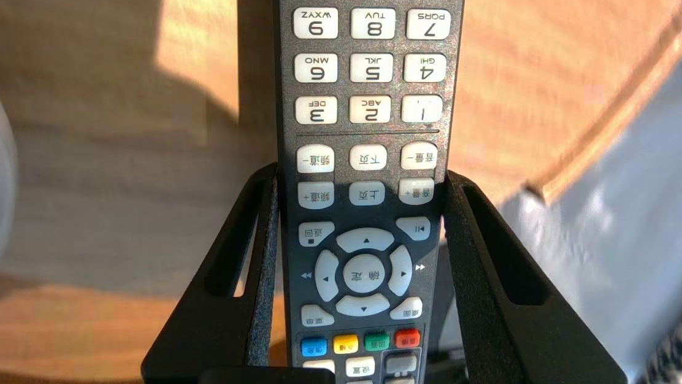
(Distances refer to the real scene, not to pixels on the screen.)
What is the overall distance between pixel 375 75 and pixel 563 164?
0.563 feet

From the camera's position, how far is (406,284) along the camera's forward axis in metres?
0.136

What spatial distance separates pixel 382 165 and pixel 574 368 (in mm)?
71

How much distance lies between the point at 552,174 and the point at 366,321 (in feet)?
0.535

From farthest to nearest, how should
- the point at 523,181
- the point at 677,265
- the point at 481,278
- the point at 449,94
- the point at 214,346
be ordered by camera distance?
the point at 677,265 > the point at 523,181 > the point at 449,94 > the point at 481,278 > the point at 214,346

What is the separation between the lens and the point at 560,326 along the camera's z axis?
0.260 ft

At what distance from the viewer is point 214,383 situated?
0.205 feet

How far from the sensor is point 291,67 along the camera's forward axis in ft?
0.359

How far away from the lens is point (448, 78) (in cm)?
11.7

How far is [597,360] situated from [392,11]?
9.3 cm

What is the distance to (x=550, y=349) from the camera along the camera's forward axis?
7.5 centimetres

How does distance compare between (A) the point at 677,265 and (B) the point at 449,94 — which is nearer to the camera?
(B) the point at 449,94

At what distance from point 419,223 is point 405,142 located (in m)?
0.028

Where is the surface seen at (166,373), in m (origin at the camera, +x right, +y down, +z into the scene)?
(-0.030, 0.032, 0.068)

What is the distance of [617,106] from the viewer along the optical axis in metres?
0.226

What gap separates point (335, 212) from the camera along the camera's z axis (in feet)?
0.410

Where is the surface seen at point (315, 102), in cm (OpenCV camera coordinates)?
(-0.7, -2.6, 11.4)

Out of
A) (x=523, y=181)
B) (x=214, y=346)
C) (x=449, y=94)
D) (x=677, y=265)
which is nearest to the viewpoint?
(x=214, y=346)

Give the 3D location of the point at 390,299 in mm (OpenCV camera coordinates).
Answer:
(17, 37, 137)

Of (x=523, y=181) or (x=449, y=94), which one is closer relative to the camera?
(x=449, y=94)

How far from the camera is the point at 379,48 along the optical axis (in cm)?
11.1

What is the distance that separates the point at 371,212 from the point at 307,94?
41 mm

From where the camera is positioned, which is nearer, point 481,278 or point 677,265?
point 481,278
